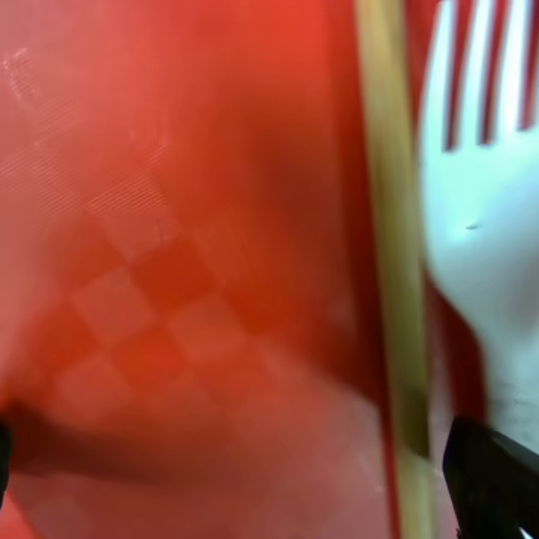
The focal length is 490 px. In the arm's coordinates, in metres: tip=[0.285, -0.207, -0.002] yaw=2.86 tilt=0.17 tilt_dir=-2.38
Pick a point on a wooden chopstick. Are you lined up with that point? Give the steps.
Wooden chopstick: pixel (393, 225)
Spot straight below the gripper: (218, 415)
Gap right in the picture ≈ 0.032 m
Gap up in the picture ≈ 0.041 m
Picture right, in the arm's axes = (cos(yaw), sin(yaw)) = (cos(2.86), sin(2.86)) = (-0.961, 0.278)
Picture up, in the arm's axes = (-sin(yaw), cos(yaw)) = (-0.278, -0.961)
Move = gap right × picture right + gap up × picture up = 0.032 × (-0.961, 0.278) + 0.041 × (-0.278, -0.961) = (-0.042, -0.031) m
Goal = tip + move = (0.285, -0.207) + (-0.042, -0.031) = (0.243, -0.238) m
Length of the move = √((-0.042)² + (-0.031)²) = 0.052 m
Lined up (within 0.02 m)? 0.052 ≥ 0.02, so no
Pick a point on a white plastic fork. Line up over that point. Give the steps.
White plastic fork: pixel (490, 225)
Spot straight below the gripper: (218, 415)
Gap right in the picture ≈ 0.049 m
Gap up in the picture ≈ 0.042 m
Picture right, in the arm's axes = (cos(yaw), sin(yaw)) = (cos(2.86), sin(2.86)) = (-0.961, 0.278)
Picture up, in the arm's axes = (-sin(yaw), cos(yaw)) = (-0.278, -0.961)
Move = gap right × picture right + gap up × picture up = 0.049 × (-0.961, 0.278) + 0.042 × (-0.278, -0.961) = (-0.059, -0.027) m
Goal = tip + move = (0.285, -0.207) + (-0.059, -0.027) = (0.226, -0.234) m
Length of the move = √((-0.059)² + (-0.027)²) = 0.065 m
Lined up to begin with (within 0.02 m)? 0.065 ≥ 0.02, so no
